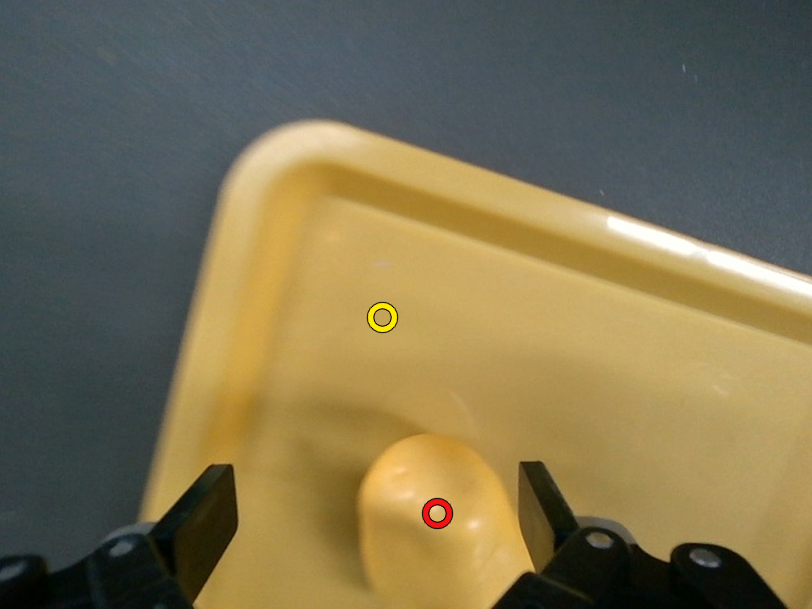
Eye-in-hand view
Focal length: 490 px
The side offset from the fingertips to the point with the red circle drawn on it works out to 2 cm to the right.
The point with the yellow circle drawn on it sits 7 cm from the gripper's fingertips.
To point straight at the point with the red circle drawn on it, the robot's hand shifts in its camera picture down.
